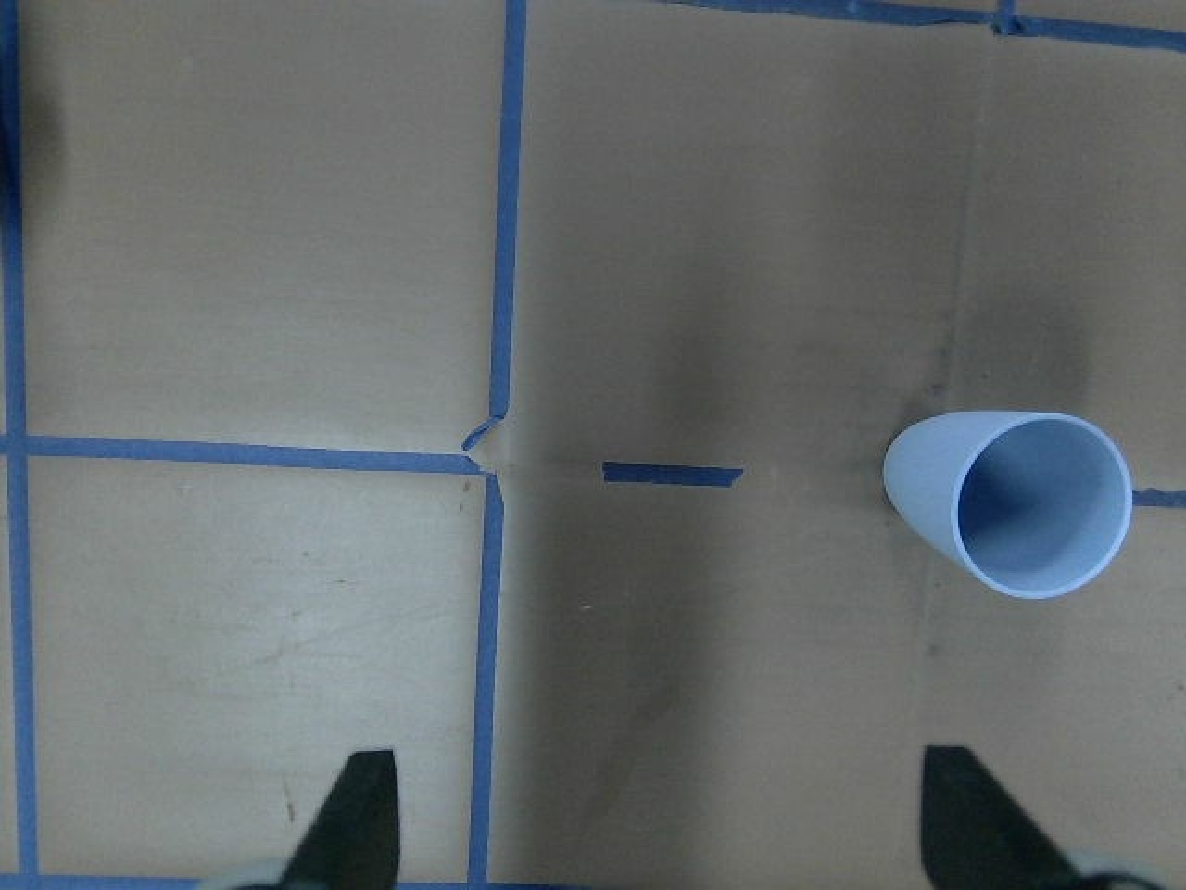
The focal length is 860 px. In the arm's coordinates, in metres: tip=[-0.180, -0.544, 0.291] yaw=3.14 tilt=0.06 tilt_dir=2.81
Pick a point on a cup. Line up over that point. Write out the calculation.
Cup: pixel (1020, 495)
Spot straight below the gripper: (588, 487)
Offset right in the image ≈ 0.214 m
Offset up in the image ≈ -0.003 m
Image right, in the arm's axes = (cos(yaw), sin(yaw)) = (cos(3.14), sin(3.14)) = (-1.000, 0.002)
Image up, in the arm's axes = (-sin(yaw), cos(yaw)) = (-0.002, -1.000)
Move = offset right × image right + offset up × image up = 0.214 × (-1.000, 0.002) + (-0.003) × (-0.002, -1.000) = (-0.214, 0.003) m
Target = tip + move = (-0.180, -0.544) + (-0.214, 0.003) = (-0.394, -0.541) m
Distance to move = √((-0.214)² + 0.003²) = 0.214 m
Already lined up (within 0.02 m)? 0.214 ≥ 0.02, so no
